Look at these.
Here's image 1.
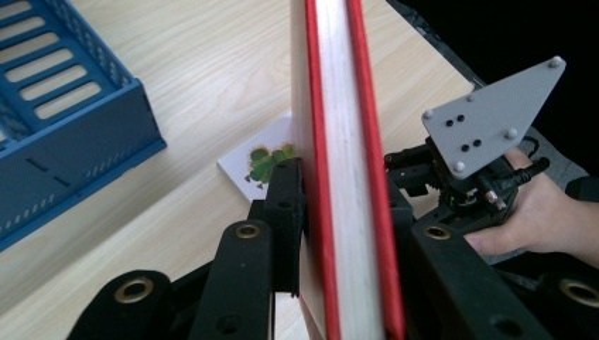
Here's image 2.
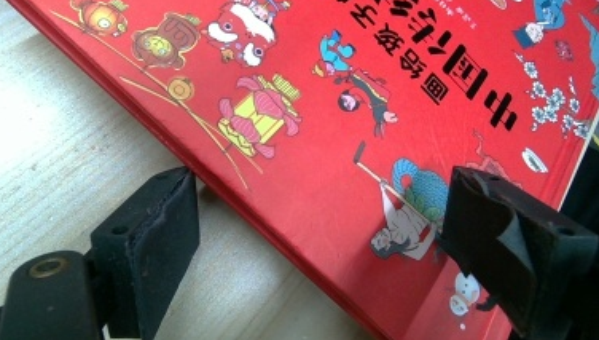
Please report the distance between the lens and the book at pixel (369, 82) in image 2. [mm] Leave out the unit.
107
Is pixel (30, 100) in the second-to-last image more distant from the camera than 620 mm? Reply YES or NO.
NO
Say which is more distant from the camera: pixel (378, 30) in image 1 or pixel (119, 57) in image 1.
pixel (378, 30) in image 1
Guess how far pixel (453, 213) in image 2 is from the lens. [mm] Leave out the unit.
88
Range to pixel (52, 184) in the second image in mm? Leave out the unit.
94
